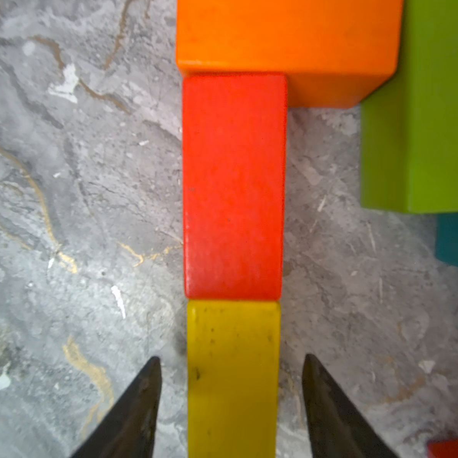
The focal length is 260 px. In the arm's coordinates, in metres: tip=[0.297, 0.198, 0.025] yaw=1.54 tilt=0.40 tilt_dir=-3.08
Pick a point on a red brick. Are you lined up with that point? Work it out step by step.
Red brick: pixel (234, 184)
Going straight down, the gripper lands at: (236, 371)
Offset right in the image ≈ 0.000 m
Offset up in the image ≈ 0.063 m
Image right, in the arm's axes = (cos(yaw), sin(yaw)) = (cos(1.54), sin(1.54)) = (0.031, 1.000)
Image up, in the arm's axes = (-sin(yaw), cos(yaw)) = (-1.000, 0.031)
Move = offset right · image right + offset up · image up = 0.000 · (0.031, 1.000) + 0.063 · (-1.000, 0.031) = (-0.063, 0.002) m
Goal = tip + move = (0.297, 0.198) + (-0.063, 0.002) = (0.234, 0.200) m
Length of the move = √((-0.063)² + 0.002²) = 0.063 m
Lined up (within 0.02 m)? 0.063 ≥ 0.02, so no
